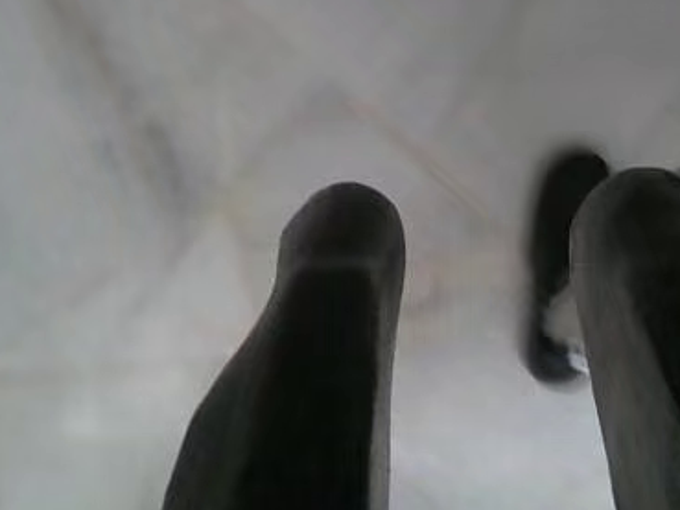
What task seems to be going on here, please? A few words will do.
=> Unclear, perhaps approaching a black object
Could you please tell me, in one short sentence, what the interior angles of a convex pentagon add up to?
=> The interior angles of a convex pentagon add up to 540 degrees.
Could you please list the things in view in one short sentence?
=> Two dark gripper fingers and a blurry black object that looks like a shoe or sandal are seen over a pale floor.
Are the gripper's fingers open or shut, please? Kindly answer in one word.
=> Open
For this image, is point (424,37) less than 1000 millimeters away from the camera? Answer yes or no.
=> yes
